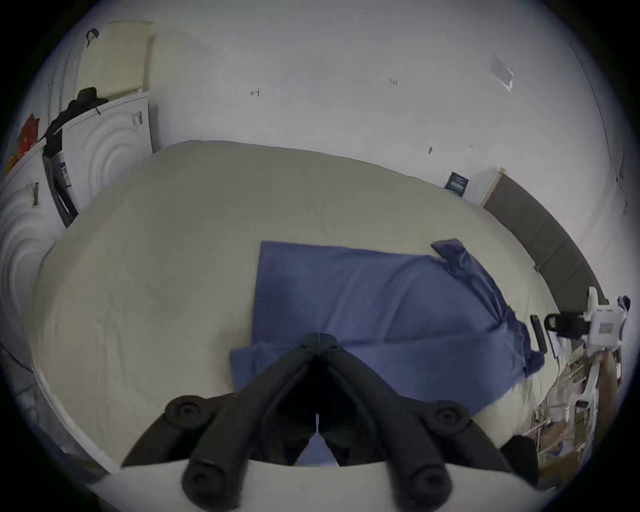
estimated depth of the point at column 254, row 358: 19.6 centimetres
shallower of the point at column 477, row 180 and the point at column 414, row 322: The point at column 414, row 322
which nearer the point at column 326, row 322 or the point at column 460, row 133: The point at column 326, row 322
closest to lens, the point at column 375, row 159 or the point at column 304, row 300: The point at column 304, row 300
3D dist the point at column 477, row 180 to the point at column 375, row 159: 78.3 centimetres
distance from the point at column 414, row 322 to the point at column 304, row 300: 18.2 centimetres
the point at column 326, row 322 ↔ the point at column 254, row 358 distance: 10.6 centimetres
